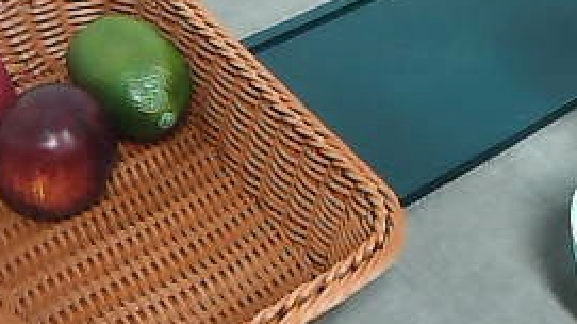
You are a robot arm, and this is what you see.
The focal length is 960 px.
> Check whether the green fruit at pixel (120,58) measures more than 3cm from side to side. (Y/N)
Y
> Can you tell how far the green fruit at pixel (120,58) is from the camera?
50.9cm.
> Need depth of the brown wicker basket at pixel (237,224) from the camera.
50.9cm or so.
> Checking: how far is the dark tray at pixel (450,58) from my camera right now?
It's about 61.1cm away.
